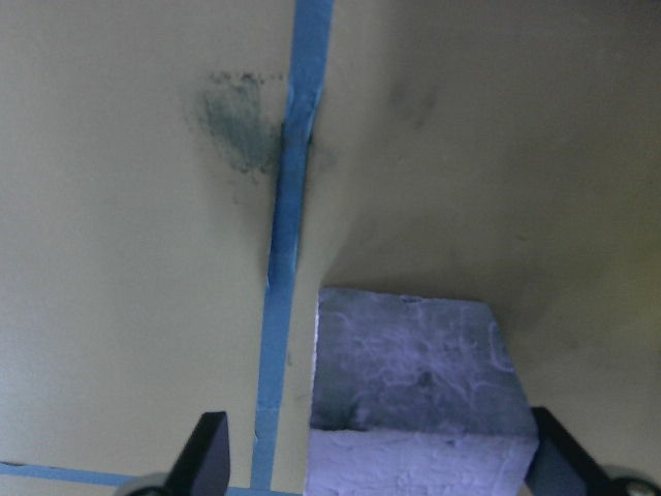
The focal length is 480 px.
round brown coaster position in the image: not found
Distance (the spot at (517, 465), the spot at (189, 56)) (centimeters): 14.4
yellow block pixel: yellow block not visible
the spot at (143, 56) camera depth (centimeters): 13.3
